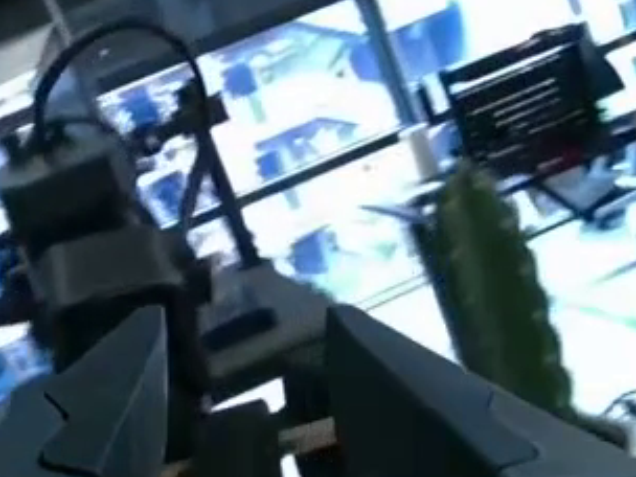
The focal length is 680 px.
Q: closer to camera: the spot at column 201, row 19 or the spot at column 507, row 438?
A: The spot at column 507, row 438
Q: Compare the depth of the spot at column 210, row 436 and the spot at column 289, row 9. Which is farther?
A: The spot at column 289, row 9
Q: What's the range from the camera to the spot at column 532, row 296? Give it in centimetres.
A: ~50.1 cm
Q: Looking from the camera, how much further away is the spot at column 342, row 107 than the spot at column 538, row 316? Give it in centimetres.
A: ~325.2 cm
